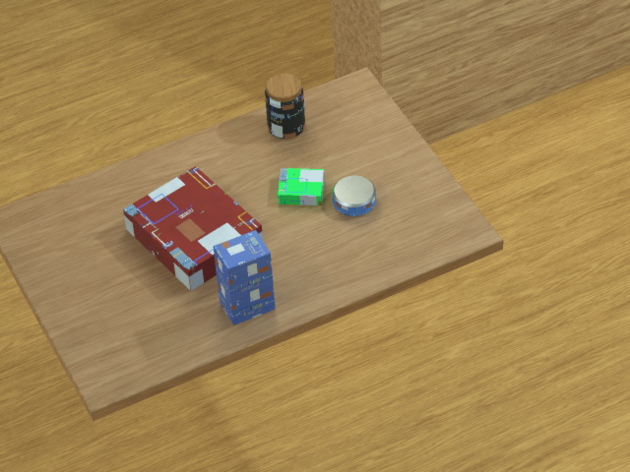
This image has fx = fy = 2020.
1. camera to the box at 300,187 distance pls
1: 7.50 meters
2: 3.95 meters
2
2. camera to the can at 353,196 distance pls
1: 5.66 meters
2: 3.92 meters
2
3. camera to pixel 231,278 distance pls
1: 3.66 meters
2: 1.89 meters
1
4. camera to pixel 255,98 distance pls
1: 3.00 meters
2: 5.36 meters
2
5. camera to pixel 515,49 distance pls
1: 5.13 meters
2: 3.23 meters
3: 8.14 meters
1
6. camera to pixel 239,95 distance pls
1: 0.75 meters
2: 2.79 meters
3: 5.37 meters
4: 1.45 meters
3
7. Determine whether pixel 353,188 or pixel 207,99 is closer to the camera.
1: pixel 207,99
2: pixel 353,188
2
